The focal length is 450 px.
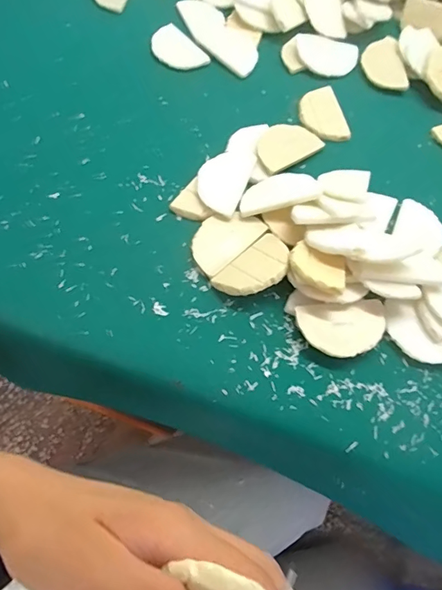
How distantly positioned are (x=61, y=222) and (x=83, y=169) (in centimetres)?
6.0

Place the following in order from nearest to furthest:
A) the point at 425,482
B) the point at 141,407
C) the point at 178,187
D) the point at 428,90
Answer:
the point at 425,482
the point at 141,407
the point at 178,187
the point at 428,90

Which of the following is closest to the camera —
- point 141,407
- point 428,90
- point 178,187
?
point 141,407

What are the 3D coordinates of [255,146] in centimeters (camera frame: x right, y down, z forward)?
(3.2, -13.8, 42.5)

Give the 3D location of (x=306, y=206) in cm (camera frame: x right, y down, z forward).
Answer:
(7.1, -7.4, 37.9)

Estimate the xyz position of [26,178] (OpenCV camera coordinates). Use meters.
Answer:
(-0.175, -0.105, 0.408)

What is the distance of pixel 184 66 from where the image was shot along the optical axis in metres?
0.480

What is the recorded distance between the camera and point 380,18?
505mm

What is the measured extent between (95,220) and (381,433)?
28.6cm

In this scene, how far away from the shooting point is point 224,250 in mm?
382

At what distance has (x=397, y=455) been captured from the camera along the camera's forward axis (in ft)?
1.061

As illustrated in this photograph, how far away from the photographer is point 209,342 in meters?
0.352

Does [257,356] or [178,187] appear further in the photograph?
[178,187]

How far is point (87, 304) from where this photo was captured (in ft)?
1.176

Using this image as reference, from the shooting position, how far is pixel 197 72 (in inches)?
18.77

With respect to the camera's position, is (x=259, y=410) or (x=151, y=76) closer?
(x=259, y=410)

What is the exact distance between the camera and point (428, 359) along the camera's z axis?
13.67 inches

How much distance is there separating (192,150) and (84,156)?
10.1cm

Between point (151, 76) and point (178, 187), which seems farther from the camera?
point (151, 76)

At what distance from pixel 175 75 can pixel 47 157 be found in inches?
6.37

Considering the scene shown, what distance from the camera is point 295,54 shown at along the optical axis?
1.596ft

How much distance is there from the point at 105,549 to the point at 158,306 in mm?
211

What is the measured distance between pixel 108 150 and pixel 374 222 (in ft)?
0.824
